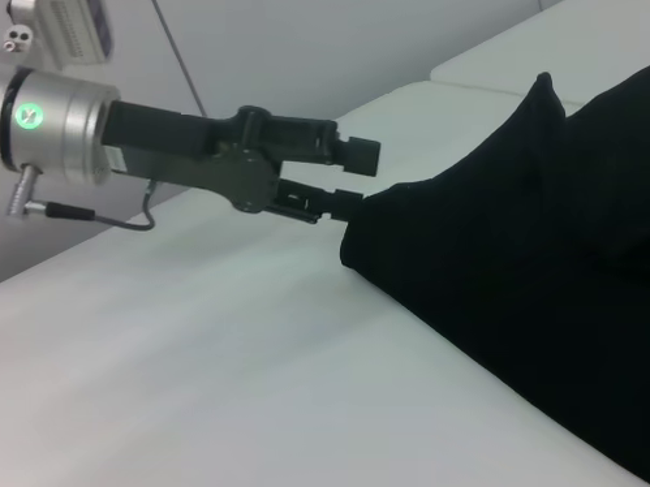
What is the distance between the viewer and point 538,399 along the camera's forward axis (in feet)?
1.106

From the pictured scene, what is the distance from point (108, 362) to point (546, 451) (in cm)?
29.2

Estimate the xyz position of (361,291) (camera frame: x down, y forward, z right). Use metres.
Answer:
(0.028, 0.465, 0.021)

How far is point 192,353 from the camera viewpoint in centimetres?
47.5

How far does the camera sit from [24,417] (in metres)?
0.480

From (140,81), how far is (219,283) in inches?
11.23

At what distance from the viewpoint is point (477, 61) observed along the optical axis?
2.537 feet

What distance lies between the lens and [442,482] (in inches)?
12.49

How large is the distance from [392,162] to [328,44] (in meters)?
0.223

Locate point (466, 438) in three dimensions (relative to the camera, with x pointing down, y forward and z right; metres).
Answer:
(0.082, 0.333, 0.060)

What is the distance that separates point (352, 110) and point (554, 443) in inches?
22.13

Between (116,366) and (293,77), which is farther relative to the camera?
(293,77)

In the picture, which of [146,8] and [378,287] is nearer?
[378,287]

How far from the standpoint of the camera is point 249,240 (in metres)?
0.591

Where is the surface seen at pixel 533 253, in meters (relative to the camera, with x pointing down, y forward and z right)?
(0.005, 0.435, 0.116)

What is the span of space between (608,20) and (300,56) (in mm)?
301

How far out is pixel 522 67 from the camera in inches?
28.22

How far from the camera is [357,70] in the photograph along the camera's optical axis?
0.817 metres

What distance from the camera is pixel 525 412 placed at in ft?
1.097

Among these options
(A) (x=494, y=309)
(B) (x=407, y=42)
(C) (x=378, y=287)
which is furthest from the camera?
(B) (x=407, y=42)

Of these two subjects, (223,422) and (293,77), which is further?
(293,77)

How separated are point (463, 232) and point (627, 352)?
154 mm

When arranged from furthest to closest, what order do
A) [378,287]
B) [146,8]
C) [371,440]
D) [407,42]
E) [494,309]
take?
[407,42]
[146,8]
[378,287]
[494,309]
[371,440]
